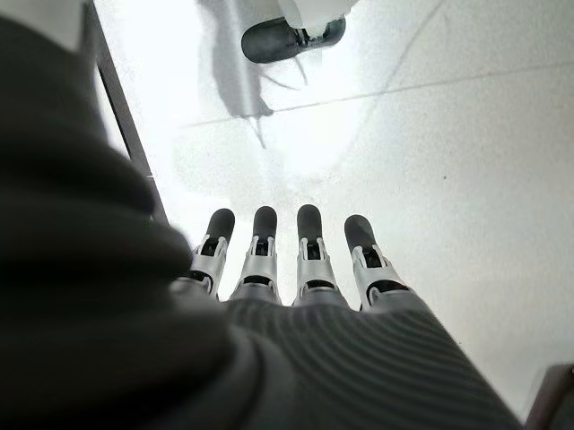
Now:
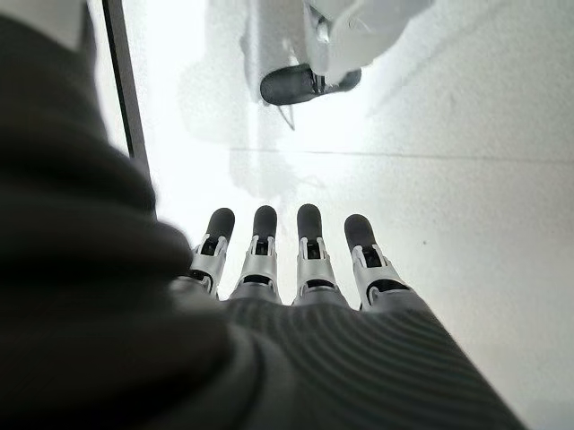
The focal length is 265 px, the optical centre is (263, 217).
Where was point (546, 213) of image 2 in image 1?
[563, 121]
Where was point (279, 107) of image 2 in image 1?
[265, 66]
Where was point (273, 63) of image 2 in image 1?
[254, 17]
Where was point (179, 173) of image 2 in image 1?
[178, 156]
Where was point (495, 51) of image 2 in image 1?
out of view
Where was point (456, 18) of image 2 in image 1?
out of view
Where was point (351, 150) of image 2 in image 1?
[350, 95]
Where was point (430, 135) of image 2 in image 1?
[431, 61]
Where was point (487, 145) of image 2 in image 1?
[491, 59]
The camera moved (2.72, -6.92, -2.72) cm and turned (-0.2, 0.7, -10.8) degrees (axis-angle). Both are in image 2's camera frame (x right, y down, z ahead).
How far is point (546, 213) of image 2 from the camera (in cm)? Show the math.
In image 1: (563, 121)
Lens distortion: too large to triangulate
Depth ~ 53.6 cm
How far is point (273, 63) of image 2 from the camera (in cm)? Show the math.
In image 1: (254, 17)
Lens distortion: small
With the camera's turn undone = (254, 17) rotated by (0.2, -0.7, 10.8) degrees = (289, 17)
Disparity in y = 17 - 63 = -46 px
Pixels from centre = 17 - 217 = -200 px
Depth = (focal length * move down - pixels from centre * move ahead) / disparity = (265 * (-6.92) - (-200) * (-2.72)) / (-46) = (-1833.8 - 544) / (-46) = -2377.8 / (-46) = 51.7 cm
